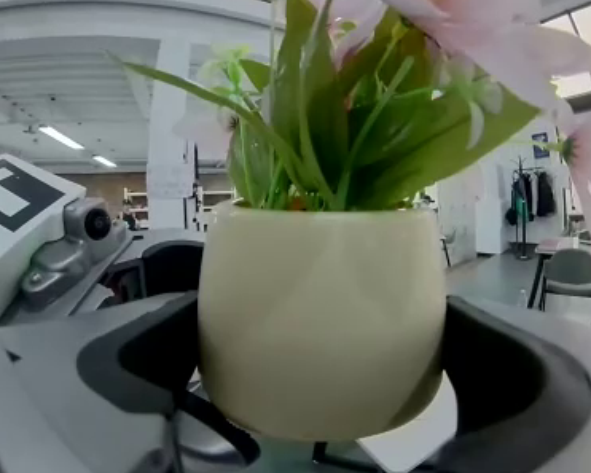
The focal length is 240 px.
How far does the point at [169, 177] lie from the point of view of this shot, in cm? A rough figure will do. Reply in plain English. Seen from the camera, the point at [169, 177] lies at a depth of 140 centimetres.
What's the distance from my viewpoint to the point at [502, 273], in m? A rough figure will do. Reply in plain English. The point at [502, 273] has a depth from the camera of 2.87 metres.
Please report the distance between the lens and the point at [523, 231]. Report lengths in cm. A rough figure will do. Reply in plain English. From the lens, the point at [523, 231] is about 317 centimetres away.
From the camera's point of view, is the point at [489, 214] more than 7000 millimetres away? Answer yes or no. no
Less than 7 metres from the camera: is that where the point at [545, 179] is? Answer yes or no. yes
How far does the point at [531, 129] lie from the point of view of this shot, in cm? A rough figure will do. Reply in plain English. Along the camera's viewing axis, the point at [531, 129] is 292 centimetres out.
